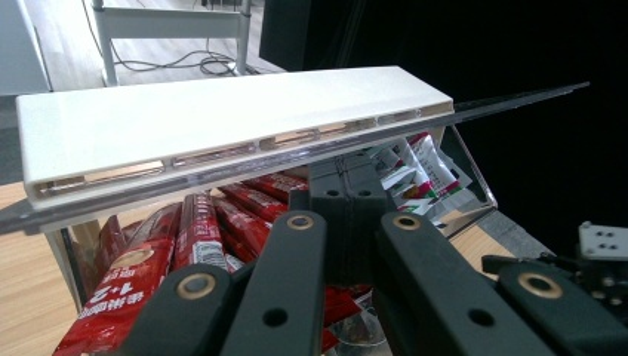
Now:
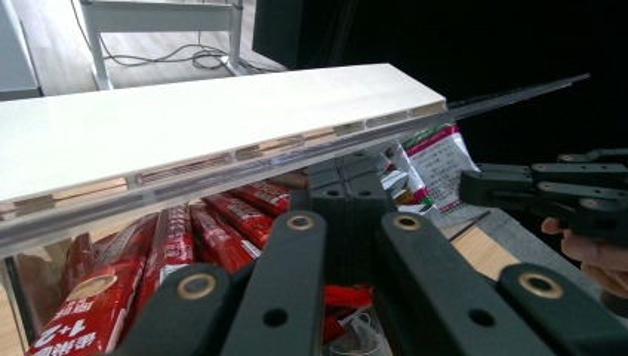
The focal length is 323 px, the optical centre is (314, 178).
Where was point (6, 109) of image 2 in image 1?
[54, 100]
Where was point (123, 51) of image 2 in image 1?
[133, 56]
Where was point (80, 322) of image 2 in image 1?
[128, 284]
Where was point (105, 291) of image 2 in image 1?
[145, 261]
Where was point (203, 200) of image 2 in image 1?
[223, 191]
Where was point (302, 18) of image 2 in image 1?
[309, 25]
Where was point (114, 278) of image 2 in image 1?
[151, 251]
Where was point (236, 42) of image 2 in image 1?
[243, 48]
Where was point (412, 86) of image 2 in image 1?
[420, 87]
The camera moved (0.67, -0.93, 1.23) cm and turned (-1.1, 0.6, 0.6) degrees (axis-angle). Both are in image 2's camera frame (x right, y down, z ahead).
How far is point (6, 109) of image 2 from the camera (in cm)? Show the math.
Same point in image 1: (54, 100)
Lens distortion: small
Without the rotation = (54, 100) rotated by (1.1, -0.6, -0.6) degrees = (46, 95)
Disparity in x = 46 - 6 = 40 px
Pixels from centre = 46 - 314 = -268 px
Depth = (focal length * move right - pixels from centre * move ahead) / disparity = (323 * 0.67 - (-268) * 1.23) / 40 = (216.41 - (-329.64)) / 40 = 546.05 / 40 = 13.7 cm
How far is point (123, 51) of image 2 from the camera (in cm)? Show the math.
Same point in image 1: (133, 56)
Lens distortion: small
Without the rotation = (133, 56) rotated by (1.1, -0.6, -0.6) degrees = (126, 50)
Disparity in x = 126 - 123 = 3 px, too small to triangulate
Depth ~ 196.9 cm
